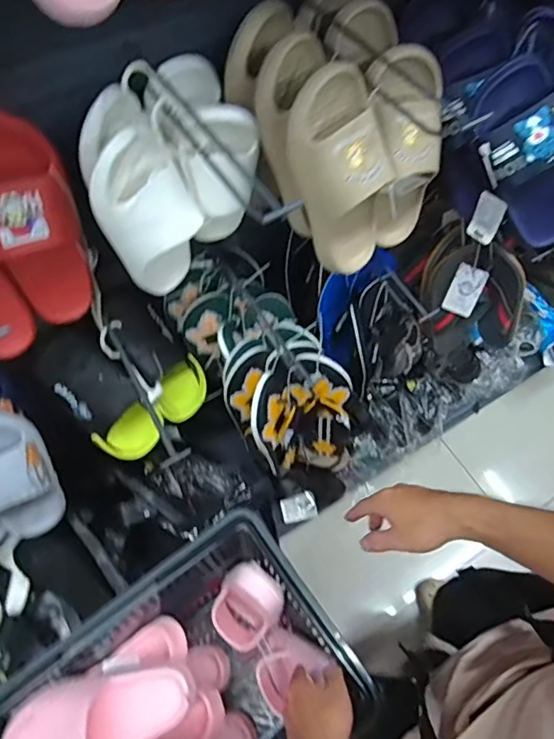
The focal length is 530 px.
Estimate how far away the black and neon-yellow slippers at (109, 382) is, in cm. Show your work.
Edge pixels: (50, 330), (153, 449)
Actual size ≈ 27.5 cm
Apparent size = √((153 - 50)² + (449 - 330)²) = 157 px
Distance from the camera = focal length × actual size / apparent size = 530 × 27.5 / 157 = 92.8 cm
